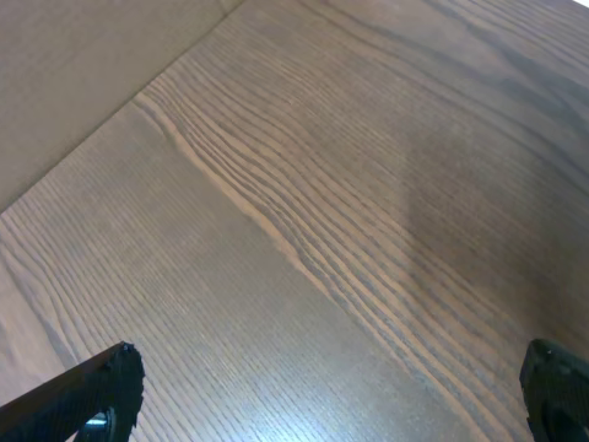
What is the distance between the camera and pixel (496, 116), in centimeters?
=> Pixel (496, 116) sits 33 cm from the camera.
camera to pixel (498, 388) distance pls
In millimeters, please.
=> The estimated depth of pixel (498, 388) from the camera is 260 mm.
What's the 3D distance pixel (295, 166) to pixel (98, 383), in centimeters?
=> The distance from pixel (295, 166) to pixel (98, 383) is 28 cm.
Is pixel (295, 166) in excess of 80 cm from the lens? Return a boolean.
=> false
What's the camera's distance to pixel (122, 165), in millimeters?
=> In this image, the depth of pixel (122, 165) is roughly 396 mm.
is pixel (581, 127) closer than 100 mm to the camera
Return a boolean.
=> false
